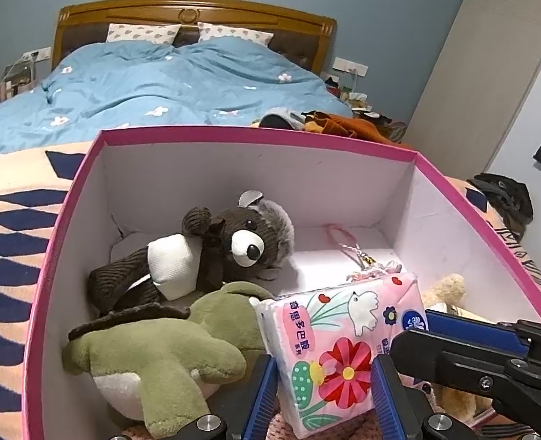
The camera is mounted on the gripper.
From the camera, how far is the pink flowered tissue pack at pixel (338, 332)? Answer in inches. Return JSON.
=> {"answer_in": 4.4}
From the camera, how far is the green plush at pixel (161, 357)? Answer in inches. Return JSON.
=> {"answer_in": 4.6}
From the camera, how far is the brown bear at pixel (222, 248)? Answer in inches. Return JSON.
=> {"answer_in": 8.6}
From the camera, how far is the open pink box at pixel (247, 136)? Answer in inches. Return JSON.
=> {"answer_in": 9.7}
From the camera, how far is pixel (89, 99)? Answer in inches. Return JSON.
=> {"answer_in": 37.9}
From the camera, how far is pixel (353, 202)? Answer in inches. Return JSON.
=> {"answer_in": 12.5}
